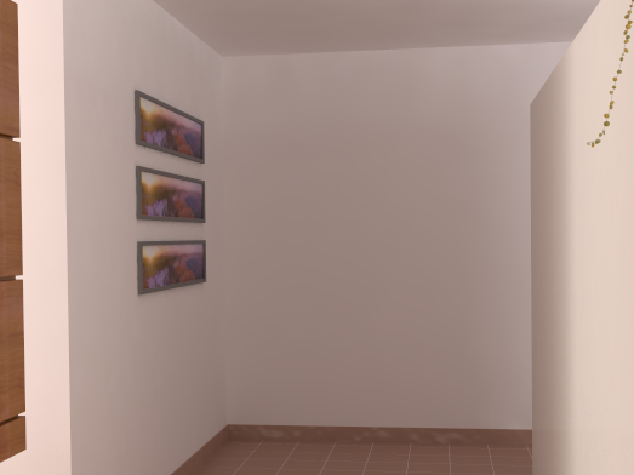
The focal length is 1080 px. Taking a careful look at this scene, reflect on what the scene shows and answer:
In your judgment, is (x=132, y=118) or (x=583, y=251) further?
(x=132, y=118)

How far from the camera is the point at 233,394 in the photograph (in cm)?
699

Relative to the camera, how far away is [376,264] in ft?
22.6

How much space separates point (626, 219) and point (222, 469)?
3.80 metres

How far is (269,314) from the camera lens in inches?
274

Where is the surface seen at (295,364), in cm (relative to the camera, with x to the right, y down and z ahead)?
(-14, 82, 694)

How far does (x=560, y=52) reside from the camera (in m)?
6.75

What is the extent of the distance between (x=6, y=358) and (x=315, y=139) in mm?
4558

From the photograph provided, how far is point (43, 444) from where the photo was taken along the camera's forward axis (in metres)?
4.02

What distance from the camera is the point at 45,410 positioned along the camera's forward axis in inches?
158

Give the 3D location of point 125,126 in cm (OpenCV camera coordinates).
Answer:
(-86, -50, 480)

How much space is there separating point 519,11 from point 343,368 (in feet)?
8.16

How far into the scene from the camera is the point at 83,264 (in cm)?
419

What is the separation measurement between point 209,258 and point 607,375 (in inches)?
146

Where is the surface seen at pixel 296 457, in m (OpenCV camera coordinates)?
(-0.12, 1.32, 6.41)

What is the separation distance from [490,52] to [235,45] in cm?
159

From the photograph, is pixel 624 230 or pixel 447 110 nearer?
pixel 624 230

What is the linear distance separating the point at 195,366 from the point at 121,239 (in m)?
1.58

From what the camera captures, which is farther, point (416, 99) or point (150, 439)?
point (416, 99)

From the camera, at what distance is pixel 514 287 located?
678cm

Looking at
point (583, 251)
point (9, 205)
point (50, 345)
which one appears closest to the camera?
point (9, 205)

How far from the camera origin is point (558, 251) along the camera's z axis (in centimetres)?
441

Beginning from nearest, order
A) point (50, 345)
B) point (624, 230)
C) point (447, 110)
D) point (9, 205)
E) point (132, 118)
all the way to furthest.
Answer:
point (9, 205) < point (624, 230) < point (50, 345) < point (132, 118) < point (447, 110)
